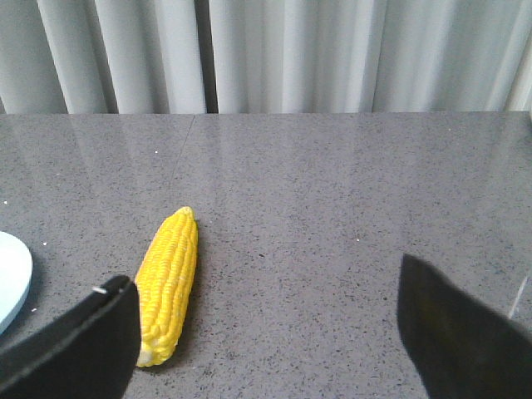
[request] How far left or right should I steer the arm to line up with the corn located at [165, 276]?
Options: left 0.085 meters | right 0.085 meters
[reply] left 0.085 meters
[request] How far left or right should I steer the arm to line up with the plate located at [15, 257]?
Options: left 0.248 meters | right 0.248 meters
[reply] left 0.248 meters
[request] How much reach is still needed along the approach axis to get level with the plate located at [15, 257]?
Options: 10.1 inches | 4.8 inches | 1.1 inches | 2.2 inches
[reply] 10.1 inches
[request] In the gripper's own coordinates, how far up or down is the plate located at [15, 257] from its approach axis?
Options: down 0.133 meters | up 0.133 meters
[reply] down 0.133 meters
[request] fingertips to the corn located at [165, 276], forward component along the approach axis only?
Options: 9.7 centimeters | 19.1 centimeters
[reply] 19.1 centimeters
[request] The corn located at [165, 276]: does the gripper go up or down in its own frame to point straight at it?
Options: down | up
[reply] down
